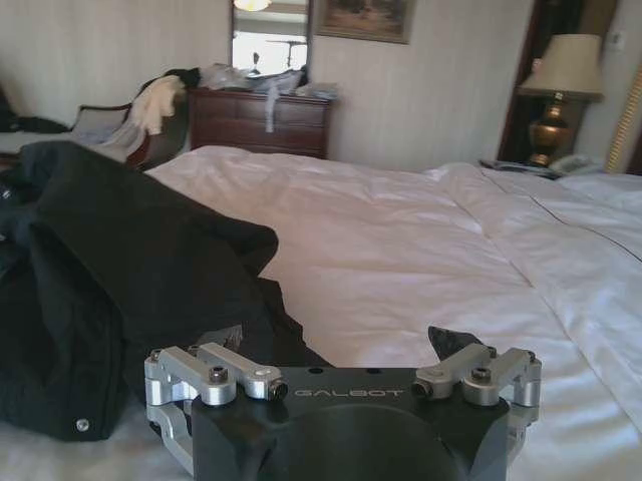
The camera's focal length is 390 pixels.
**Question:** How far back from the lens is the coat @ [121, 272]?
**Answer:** It's about 37.8 cm away.

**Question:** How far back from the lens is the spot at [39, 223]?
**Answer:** It's about 43.1 cm away.

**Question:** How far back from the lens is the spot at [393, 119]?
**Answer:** It's about 363.7 cm away.

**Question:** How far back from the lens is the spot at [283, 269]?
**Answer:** It's about 69.9 cm away.

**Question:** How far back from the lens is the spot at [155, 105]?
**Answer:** It's about 293.5 cm away.

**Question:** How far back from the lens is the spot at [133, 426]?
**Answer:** It's about 36.5 cm away.

